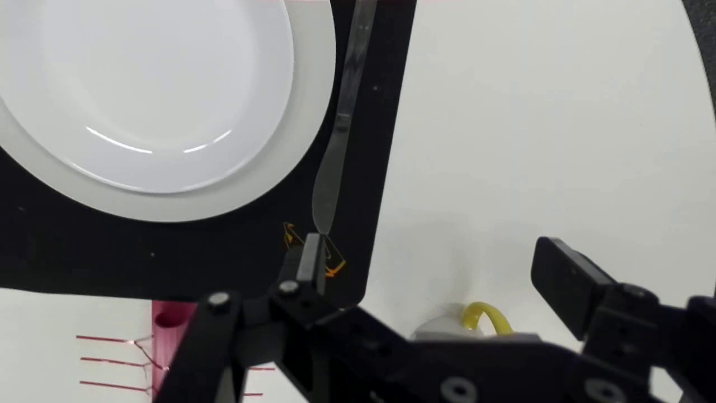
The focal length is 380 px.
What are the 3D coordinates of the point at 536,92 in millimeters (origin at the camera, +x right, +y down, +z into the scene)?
(148, -88, 308)

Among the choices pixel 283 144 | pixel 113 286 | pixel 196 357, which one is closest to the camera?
pixel 196 357

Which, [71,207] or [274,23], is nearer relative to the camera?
[274,23]

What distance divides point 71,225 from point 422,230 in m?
0.290

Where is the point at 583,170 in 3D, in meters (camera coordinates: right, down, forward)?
(0.202, -0.026, 0.335)

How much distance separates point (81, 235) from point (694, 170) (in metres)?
0.532

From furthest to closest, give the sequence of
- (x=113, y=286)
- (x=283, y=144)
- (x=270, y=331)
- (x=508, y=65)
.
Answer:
(x=113, y=286) → (x=508, y=65) → (x=283, y=144) → (x=270, y=331)

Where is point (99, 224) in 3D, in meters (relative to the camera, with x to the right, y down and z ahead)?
(-0.204, 0.019, 0.310)

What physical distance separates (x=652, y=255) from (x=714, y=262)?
71mm

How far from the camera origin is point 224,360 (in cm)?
8.5

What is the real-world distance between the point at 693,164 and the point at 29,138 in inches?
21.01

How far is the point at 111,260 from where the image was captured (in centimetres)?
32.0

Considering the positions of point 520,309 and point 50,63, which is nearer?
point 50,63

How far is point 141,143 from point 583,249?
39.1cm

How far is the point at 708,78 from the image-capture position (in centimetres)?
31.9

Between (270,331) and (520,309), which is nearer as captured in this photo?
(270,331)

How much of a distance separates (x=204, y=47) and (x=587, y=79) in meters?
0.295

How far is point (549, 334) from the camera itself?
0.393 meters

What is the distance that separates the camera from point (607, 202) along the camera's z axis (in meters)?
0.348

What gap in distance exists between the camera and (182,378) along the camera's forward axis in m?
0.079

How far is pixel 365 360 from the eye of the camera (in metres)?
0.080

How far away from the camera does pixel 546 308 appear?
38.2 centimetres

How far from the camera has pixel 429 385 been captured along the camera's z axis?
2.86 inches
